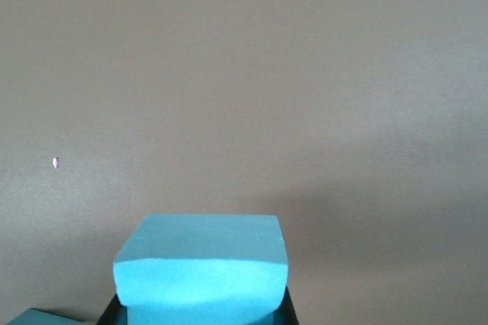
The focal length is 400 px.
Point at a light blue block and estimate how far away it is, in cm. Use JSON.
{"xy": [201, 278], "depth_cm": 13.0}
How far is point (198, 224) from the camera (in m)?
0.162
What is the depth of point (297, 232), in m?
0.320
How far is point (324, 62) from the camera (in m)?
0.320
